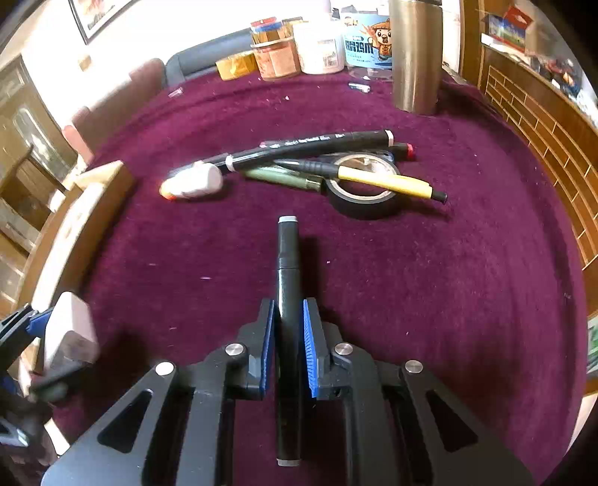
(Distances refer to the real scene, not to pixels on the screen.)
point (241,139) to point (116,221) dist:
18.3 cm
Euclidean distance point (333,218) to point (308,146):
6.2 cm
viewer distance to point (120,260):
18.7 cm
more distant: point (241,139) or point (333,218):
point (241,139)
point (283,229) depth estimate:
13.9 cm
